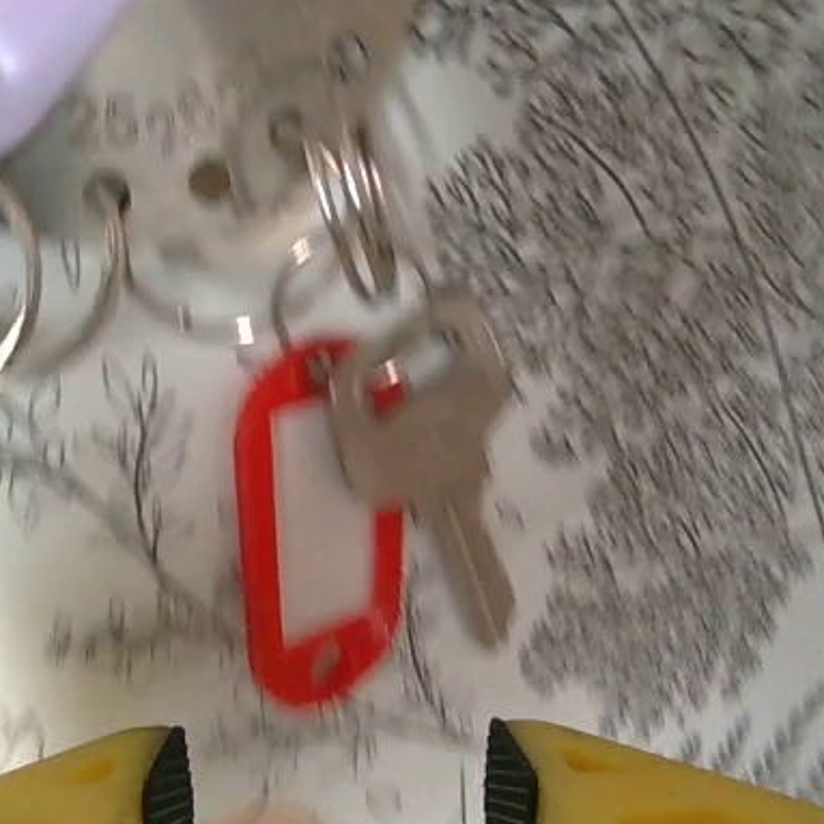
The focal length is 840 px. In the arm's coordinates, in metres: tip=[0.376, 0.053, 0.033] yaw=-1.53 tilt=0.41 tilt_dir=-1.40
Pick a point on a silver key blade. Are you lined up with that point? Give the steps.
Silver key blade: at (474, 562)
Spot straight below the gripper: (287, 679)
Offset right in the image ≈ 0.027 m
Offset up in the image ≈ 0.010 m
Image right, in the arm's axes = (cos(yaw), sin(yaw)) = (cos(-1.53), sin(-1.53)) = (0.041, -0.999)
Image up, in the arm's axes = (-sin(yaw), cos(yaw)) = (0.999, 0.041)
Move = offset right × image right + offset up × image up = 0.027 × (0.041, -0.999) + 0.010 × (0.999, 0.041) = (0.011, -0.027) m
New position = tip + move = (0.376, 0.053) + (0.011, -0.027) = (0.387, 0.026) m
Distance to move = √(0.011² + (-0.027)²) = 0.029 m
Lined up (within 0.02 m)? 0.029 ≥ 0.02, so no
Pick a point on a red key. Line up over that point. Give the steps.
Red key: at (319, 668)
Spot straight below the gripper: (287, 679)
Offset right in the image ≈ 0.004 m
Offset up in the image ≈ 0.001 m
Image right, in the arm's axes = (cos(yaw), sin(yaw)) = (cos(-1.53), sin(-1.53)) = (0.041, -0.999)
Image up, in the arm's axes = (-sin(yaw), cos(yaw)) = (0.999, 0.041)
Move = offset right × image right + offset up × image up = 0.004 × (0.041, -0.999) + 0.001 × (0.999, 0.041) = (0.001, -0.004) m
New position = tip + move = (0.376, 0.053) + (0.001, -0.004) = (0.377, 0.049) m
Distance to move = √(0.001² + (-0.004)²) = 0.004 m
Already lined up (within 0.02 m)? 0.004 < 0.02, so yes
